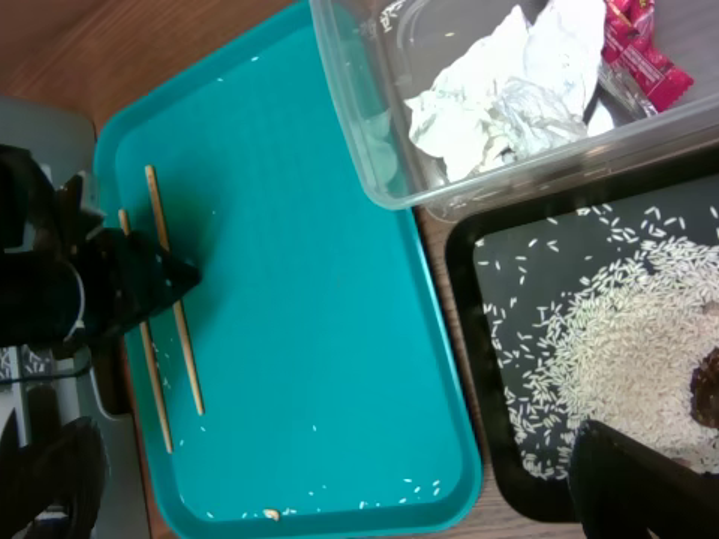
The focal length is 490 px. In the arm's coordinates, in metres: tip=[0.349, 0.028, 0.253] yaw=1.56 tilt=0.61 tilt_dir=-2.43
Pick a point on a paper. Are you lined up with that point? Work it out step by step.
Paper: at (498, 113)
Where the gripper would land if it went straight down: (497, 328)
Offset right in the picture ~ 0.005 m
Offset up in the picture ~ 0.134 m
Picture right, in the arm's axes = (cos(yaw), sin(yaw)) = (cos(1.56), sin(1.56)) = (0.011, 1.000)
Picture up, in the arm's axes = (-sin(yaw), cos(yaw)) = (-1.000, 0.011)
Move = offset right * picture right + offset up * picture up = 0.005 * (0.011, 1.000) + 0.134 * (-1.000, 0.011) = (-0.134, 0.006) m
Goal = tip + move = (0.349, 0.028) + (-0.134, 0.006) = (0.215, 0.034) m
Length of the move = sqrt((-0.134)**2 + 0.006**2) = 0.134 m
Lined up (within 0.02 m)? 0.134 >= 0.02, so no
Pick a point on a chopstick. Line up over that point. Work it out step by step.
Chopstick: at (152, 174)
Where the gripper would land if it went straight down: (497, 328)
Offset right in the picture ~ -0.318 m
Offset up in the picture ~ 0.132 m
Picture right, in the arm's axes = (cos(yaw), sin(yaw)) = (cos(1.56), sin(1.56)) = (0.011, 1.000)
Picture up, in the arm's axes = (-sin(yaw), cos(yaw)) = (-1.000, 0.011)
Move = offset right * picture right + offset up * picture up = -0.318 * (0.011, 1.000) + 0.132 * (-1.000, 0.011) = (-0.135, -0.317) m
Goal = tip + move = (0.349, 0.028) + (-0.135, -0.317) = (0.214, -0.289) m
Length of the move = sqrt((-0.135)**2 + (-0.317)**2) = 0.345 m
Lined up before moving (within 0.02 m)? 0.345 >= 0.02, so no
